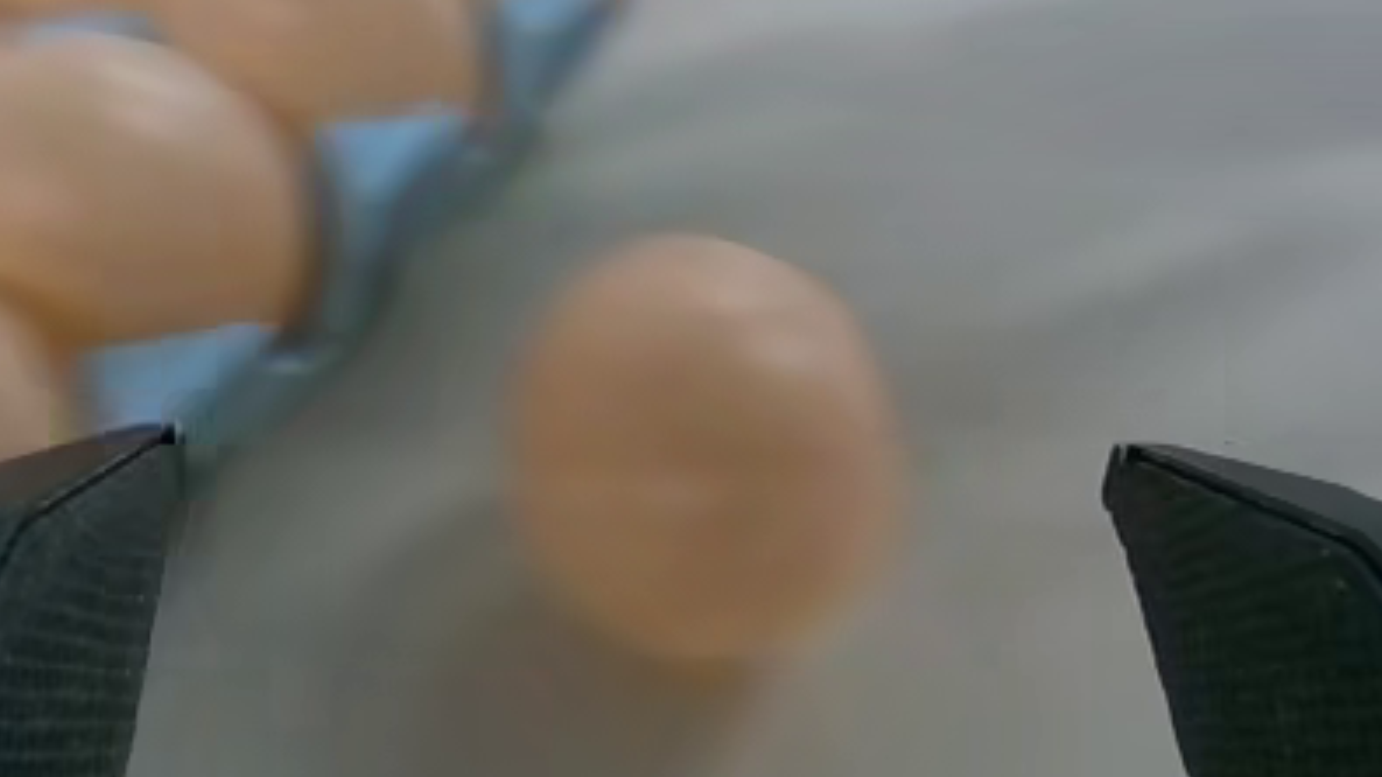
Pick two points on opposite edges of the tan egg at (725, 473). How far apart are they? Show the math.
Physical span ≈ 4.1 cm
Edges: (556, 304), (848, 596)
Apparent span = sqrt((848 - 556)^2 + (596 - 304)^2) = 413 px
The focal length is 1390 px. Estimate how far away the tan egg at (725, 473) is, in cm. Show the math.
Distance = focal length * physical span / apparent span = 1390 * 4.1 / 413 = 13.8 cm
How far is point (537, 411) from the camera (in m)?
0.14
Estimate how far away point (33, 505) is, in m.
0.08
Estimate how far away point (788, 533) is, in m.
0.13
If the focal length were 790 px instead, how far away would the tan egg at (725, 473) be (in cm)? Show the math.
Distance = focal length * physical span / apparent span = 790 * 4.1 / 413 = 7.8 cm
